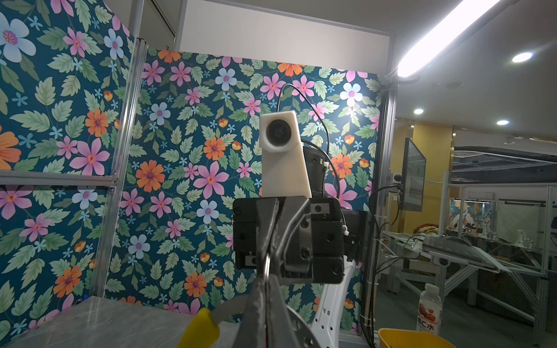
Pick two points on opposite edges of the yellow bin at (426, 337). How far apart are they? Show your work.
Physical size ≈ 20.9 cm
Edges: (379, 338), (442, 338)
Size in the image = 442 - 379 = 63 px
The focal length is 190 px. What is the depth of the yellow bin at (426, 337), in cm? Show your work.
Depth = focal length · physical size / size in the image = 190 · 20.9 / 63 = 63.0 cm
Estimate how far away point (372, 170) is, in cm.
75.6
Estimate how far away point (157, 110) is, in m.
0.803
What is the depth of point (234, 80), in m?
0.792
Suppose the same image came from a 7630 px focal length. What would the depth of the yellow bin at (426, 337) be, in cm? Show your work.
Depth = focal length · physical size / size in the image = 7630 · 20.9 / 63 = 2531.2 cm
